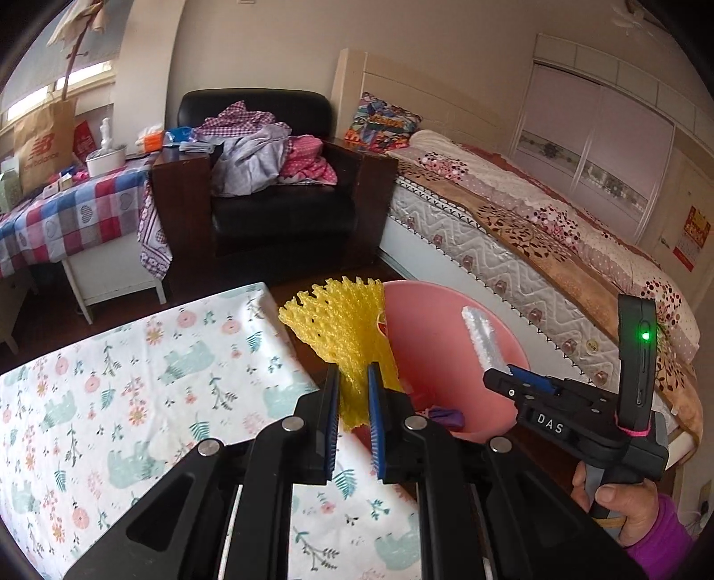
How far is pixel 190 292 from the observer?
2.808ft

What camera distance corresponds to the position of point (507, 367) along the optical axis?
233mm

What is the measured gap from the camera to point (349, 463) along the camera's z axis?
0.196 metres

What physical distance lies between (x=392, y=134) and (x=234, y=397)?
1.515 metres

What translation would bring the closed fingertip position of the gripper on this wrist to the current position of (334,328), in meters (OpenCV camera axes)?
(-0.010, -0.023, 0.001)

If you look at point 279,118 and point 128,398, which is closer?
point 128,398

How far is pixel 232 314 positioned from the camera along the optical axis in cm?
29.8

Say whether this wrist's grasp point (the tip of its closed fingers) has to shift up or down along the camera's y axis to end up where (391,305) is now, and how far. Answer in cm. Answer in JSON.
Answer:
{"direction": "up", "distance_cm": 3.2}

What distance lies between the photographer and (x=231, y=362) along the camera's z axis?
0.837ft

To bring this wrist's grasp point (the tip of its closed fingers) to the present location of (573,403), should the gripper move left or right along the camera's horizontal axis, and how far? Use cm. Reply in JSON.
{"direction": "right", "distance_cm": 14.9}

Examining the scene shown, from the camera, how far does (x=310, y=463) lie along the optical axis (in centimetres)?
6.4

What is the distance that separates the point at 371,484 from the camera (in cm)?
18.4

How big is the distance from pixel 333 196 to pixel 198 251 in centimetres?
56.0

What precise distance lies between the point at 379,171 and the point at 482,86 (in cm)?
181.8

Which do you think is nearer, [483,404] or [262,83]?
[483,404]

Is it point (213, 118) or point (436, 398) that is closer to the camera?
point (436, 398)

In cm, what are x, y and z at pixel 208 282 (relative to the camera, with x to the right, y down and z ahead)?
(-52.1, -7.5, 87.8)

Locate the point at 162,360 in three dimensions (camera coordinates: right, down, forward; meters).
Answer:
(-0.201, 0.060, 0.231)

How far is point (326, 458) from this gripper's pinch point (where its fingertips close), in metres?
0.065

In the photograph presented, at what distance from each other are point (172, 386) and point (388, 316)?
0.280 metres

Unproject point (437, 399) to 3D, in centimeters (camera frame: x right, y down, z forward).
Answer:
(13.6, 16.1, 42.2)

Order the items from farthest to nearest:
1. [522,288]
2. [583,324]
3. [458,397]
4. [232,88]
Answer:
[232,88] > [522,288] > [583,324] > [458,397]

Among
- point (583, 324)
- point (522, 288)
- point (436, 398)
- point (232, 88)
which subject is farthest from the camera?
point (232, 88)

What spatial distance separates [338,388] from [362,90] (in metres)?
1.692

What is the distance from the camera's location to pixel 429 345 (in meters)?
0.408

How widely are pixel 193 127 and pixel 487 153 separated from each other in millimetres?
1841

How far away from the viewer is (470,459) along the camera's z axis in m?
0.065
